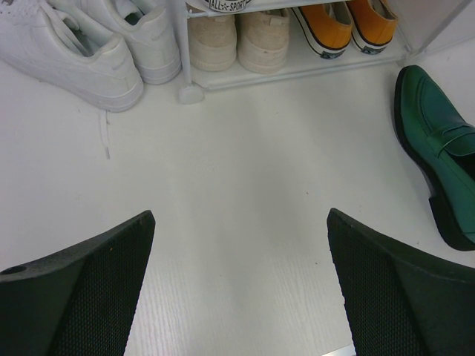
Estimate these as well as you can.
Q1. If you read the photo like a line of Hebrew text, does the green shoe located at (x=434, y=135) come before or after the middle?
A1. Before.

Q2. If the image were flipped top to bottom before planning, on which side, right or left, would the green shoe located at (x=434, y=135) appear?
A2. Right.

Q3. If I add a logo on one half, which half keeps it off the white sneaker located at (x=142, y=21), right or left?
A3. Right.

